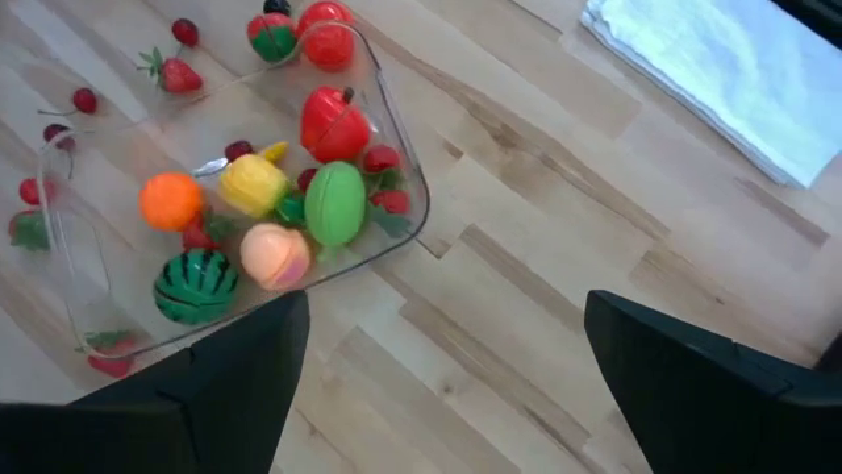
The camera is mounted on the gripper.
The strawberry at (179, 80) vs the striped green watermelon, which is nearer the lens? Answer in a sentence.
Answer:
When the strawberry at (179, 80) and the striped green watermelon are compared by distance to the camera, the closer is the striped green watermelon.
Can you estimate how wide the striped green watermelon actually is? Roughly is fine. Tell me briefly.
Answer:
In reality, the striped green watermelon is 61 mm wide.
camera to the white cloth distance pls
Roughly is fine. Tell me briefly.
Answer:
The white cloth sits 363 mm from the camera.
